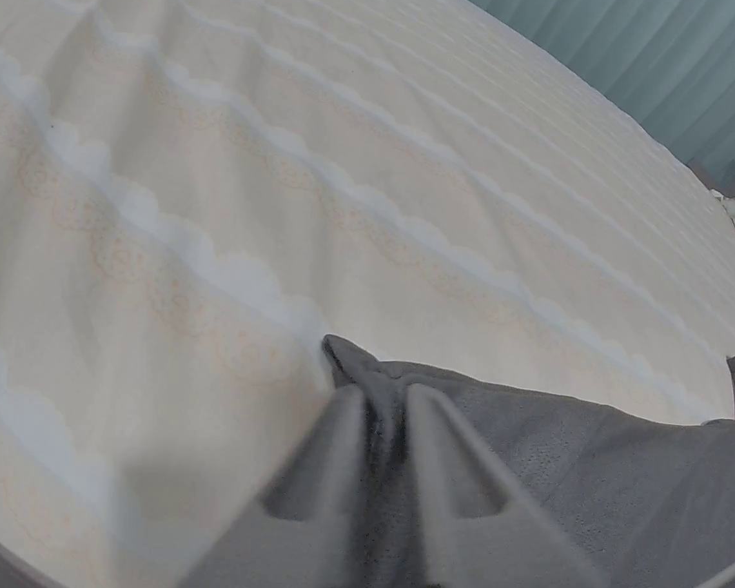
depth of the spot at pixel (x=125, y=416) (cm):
8.2
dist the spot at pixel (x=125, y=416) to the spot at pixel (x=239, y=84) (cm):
17.0
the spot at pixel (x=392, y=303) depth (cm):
13.5
